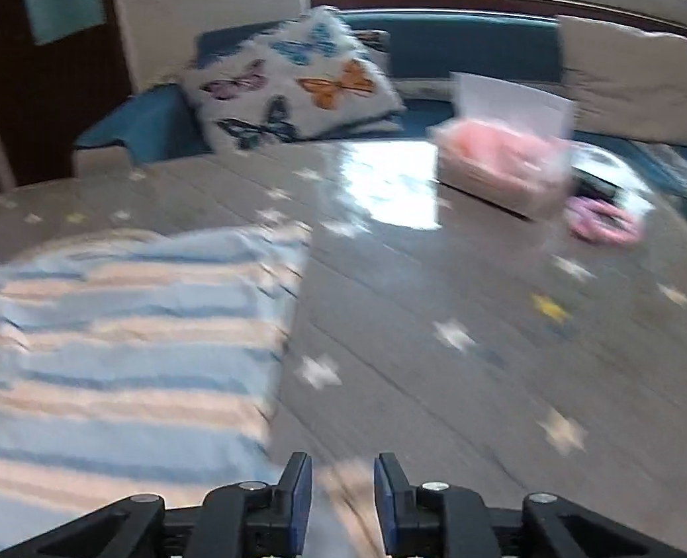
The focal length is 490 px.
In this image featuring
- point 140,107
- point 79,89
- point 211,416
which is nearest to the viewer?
point 211,416

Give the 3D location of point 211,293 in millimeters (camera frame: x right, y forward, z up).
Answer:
(-99, 363, -10)

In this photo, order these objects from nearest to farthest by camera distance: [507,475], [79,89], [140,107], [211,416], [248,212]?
[507,475] < [211,416] < [248,212] < [140,107] < [79,89]

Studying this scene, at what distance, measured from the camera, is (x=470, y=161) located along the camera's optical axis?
0.440 m

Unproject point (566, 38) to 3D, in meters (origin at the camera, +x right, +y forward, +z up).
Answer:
(0.825, 1.567, 0.933)

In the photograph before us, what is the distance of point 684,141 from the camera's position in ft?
4.977

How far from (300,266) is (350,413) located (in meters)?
0.150

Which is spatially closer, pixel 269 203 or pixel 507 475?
pixel 507 475

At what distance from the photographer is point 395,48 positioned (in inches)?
66.87

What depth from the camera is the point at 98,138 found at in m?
1.273

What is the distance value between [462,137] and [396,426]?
0.306 meters

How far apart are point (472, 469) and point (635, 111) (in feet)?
5.998

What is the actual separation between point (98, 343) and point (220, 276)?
0.108 m

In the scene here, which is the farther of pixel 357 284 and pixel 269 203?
pixel 269 203

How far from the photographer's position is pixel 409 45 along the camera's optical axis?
1.689m

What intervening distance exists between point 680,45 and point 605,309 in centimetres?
183.8

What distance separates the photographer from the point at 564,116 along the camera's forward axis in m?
0.396

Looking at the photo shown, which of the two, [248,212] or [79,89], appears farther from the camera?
[79,89]

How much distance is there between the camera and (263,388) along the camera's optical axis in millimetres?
281

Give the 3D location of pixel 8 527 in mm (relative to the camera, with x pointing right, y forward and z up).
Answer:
(-189, 202, -131)

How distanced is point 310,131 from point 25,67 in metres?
1.804

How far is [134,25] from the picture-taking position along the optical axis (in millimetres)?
1796

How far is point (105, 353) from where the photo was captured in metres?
0.318
